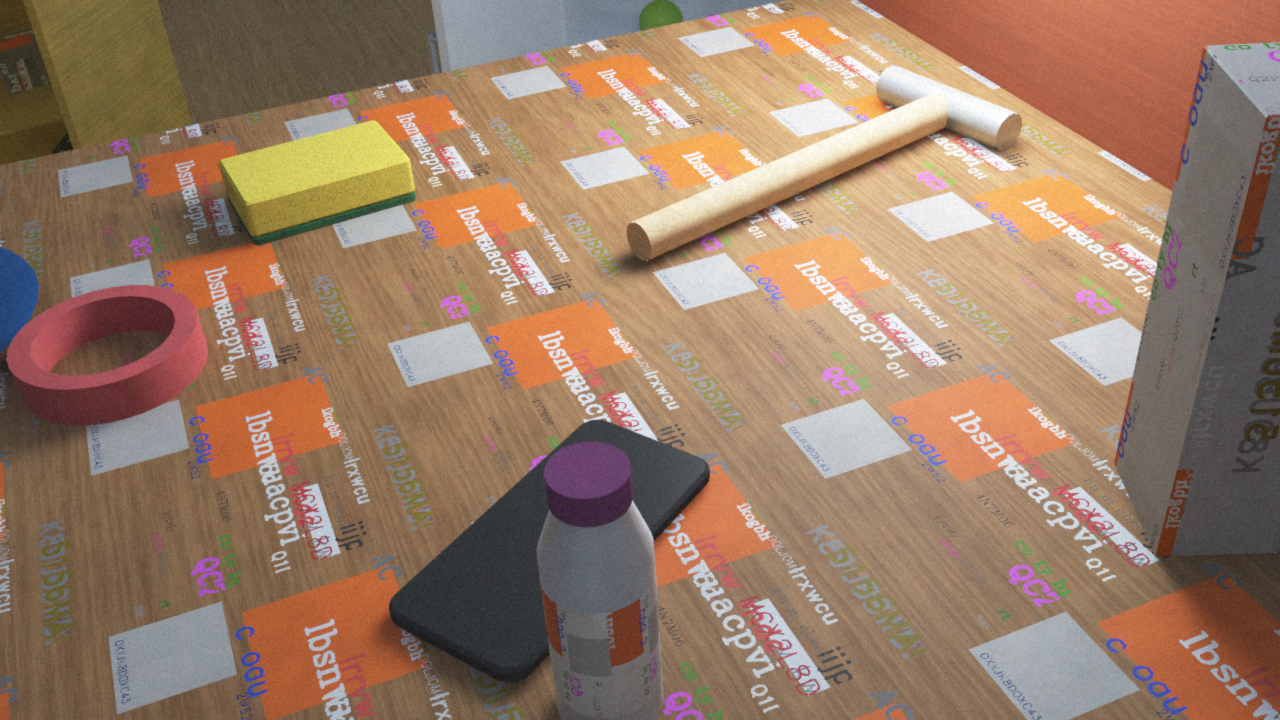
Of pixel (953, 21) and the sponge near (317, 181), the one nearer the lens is the sponge near (317, 181).
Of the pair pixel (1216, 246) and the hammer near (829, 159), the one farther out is the hammer near (829, 159).
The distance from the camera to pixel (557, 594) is 45.5 centimetres.
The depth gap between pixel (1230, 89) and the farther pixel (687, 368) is 22.4 centimetres.
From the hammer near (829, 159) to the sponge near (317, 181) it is 32.9 centimetres.
